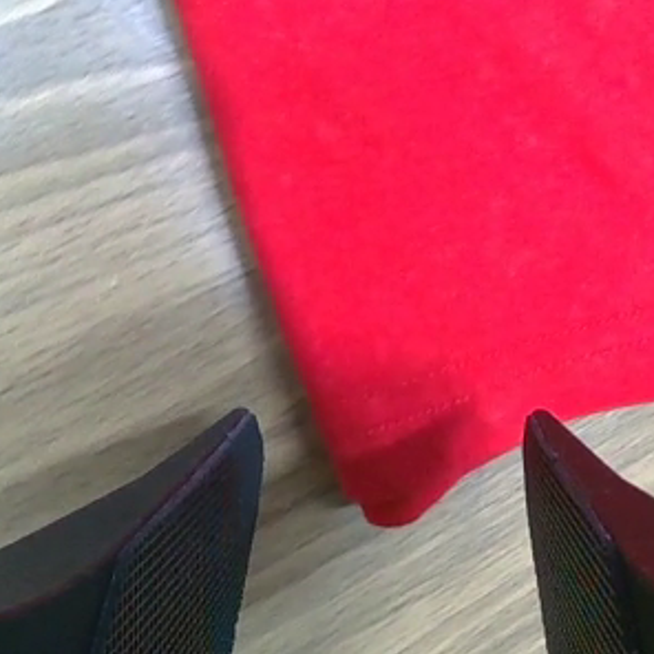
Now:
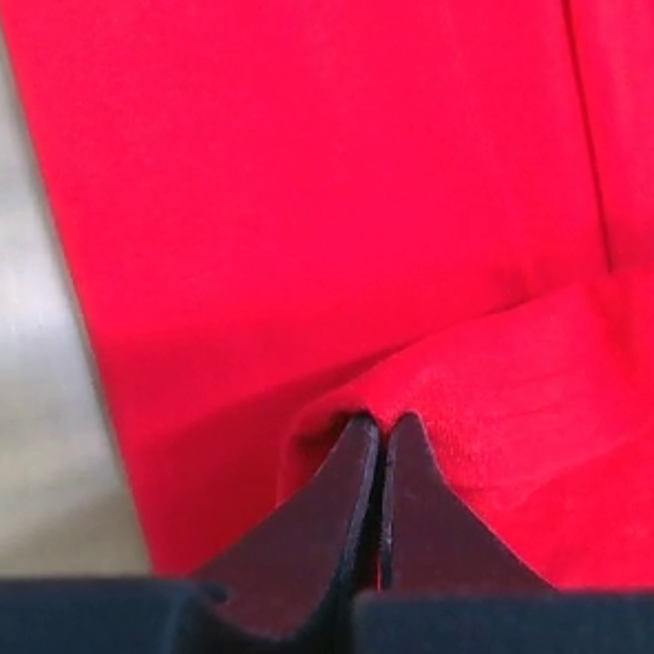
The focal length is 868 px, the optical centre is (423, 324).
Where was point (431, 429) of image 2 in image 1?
moved
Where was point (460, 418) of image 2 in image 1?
moved
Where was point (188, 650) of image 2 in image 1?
on the gripper
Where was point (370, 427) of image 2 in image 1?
on the gripper
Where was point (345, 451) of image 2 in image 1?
on the gripper
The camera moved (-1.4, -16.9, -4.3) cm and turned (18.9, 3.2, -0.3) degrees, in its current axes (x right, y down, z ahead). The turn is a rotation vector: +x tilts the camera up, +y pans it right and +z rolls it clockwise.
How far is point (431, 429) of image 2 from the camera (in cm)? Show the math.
Match in image 1: it moved, so can't triangulate
Depth by eye ≈ 16.1 cm
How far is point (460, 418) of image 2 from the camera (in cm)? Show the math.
Match in image 1: it moved, so can't triangulate
Depth by eye ≈ 16.8 cm
